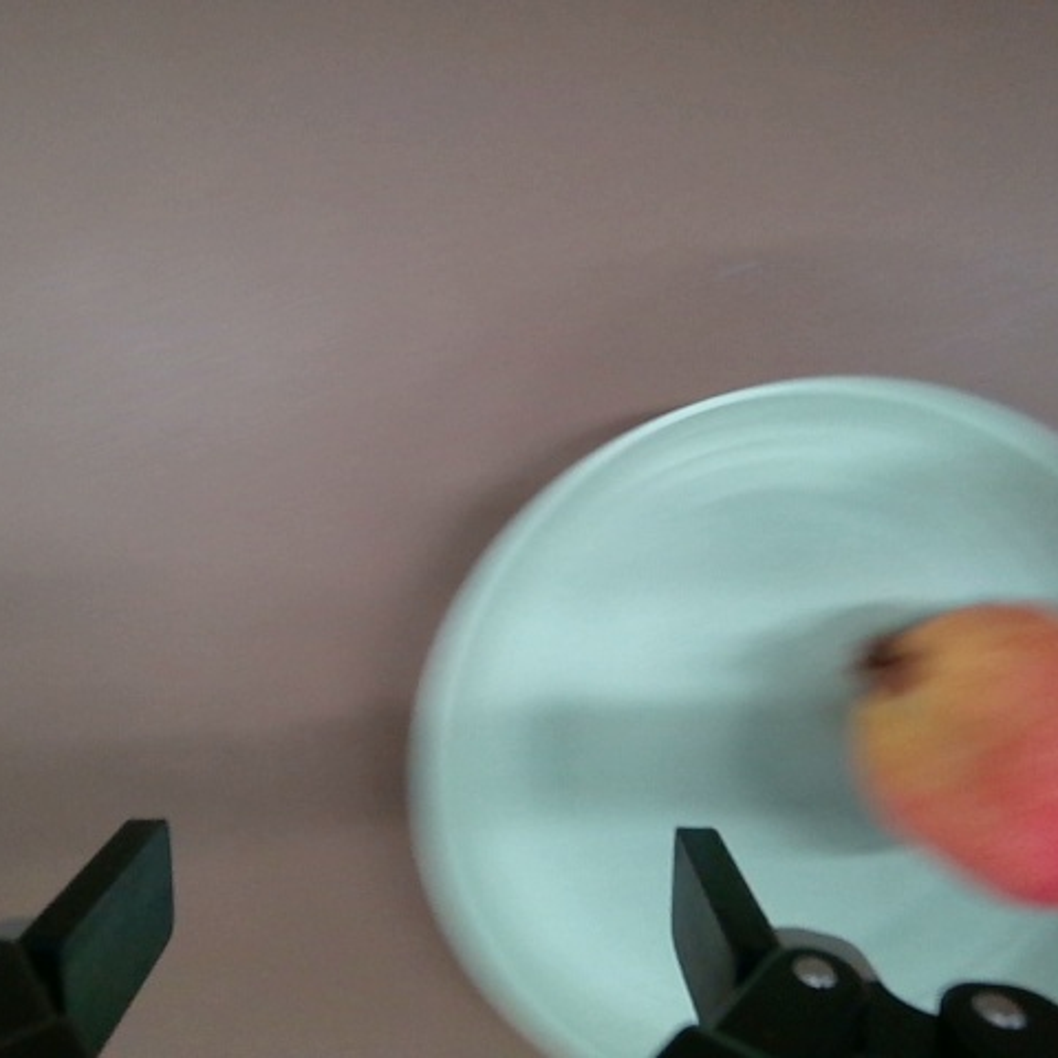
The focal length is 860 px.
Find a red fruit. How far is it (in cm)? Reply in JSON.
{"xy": [1015, 754], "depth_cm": 20.0}
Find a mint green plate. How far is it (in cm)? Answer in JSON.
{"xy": [657, 662], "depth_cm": 26.5}
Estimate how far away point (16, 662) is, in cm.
27.8
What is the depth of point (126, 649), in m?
0.277
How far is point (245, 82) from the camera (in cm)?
25.6
